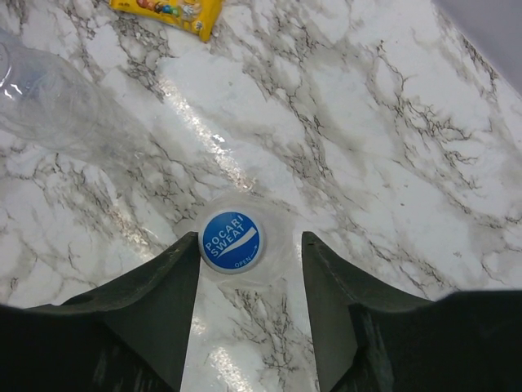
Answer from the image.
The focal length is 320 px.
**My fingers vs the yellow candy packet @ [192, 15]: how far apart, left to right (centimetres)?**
left 7.1 cm

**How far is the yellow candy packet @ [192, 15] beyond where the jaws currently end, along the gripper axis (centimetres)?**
30.7 cm

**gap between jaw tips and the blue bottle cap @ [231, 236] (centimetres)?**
1.3 cm

